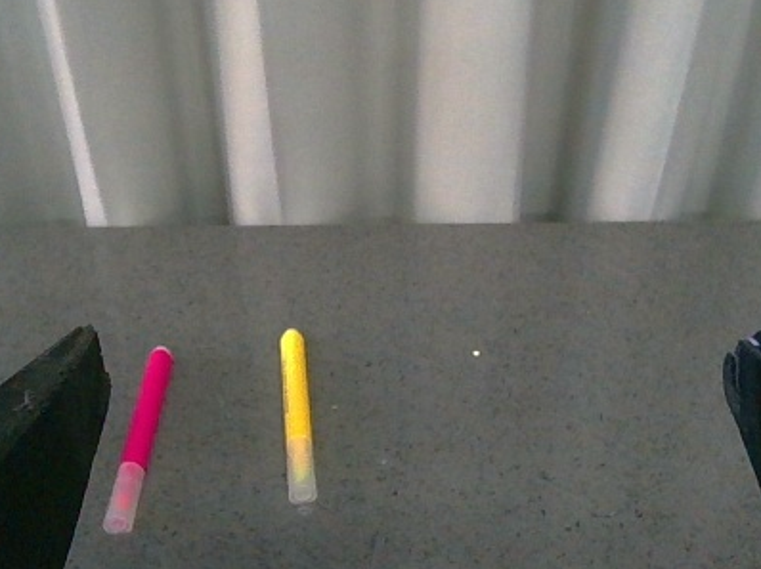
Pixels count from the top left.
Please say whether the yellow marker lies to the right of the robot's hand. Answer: no
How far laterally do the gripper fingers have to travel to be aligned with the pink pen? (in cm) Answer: 12.6 to the left
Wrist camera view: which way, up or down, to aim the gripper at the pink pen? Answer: down
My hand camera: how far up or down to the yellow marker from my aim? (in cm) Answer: 28.0 down
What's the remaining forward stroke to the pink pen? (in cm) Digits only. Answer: 22.0
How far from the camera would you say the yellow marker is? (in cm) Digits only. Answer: 45.6
